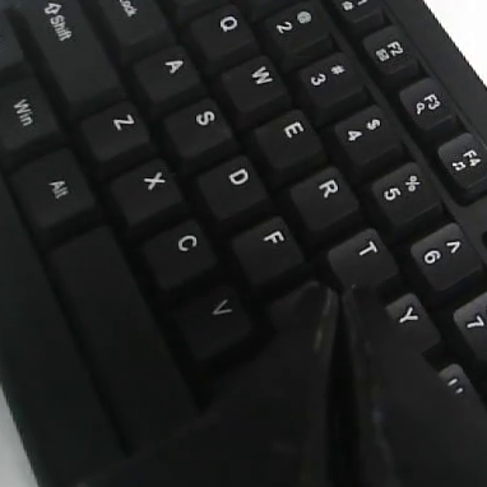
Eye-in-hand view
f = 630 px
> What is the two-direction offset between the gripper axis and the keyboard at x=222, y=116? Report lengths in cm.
Left 3.0 centimeters and up 3.3 centimeters.
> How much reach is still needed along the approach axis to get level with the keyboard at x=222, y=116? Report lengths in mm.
64 millimeters.
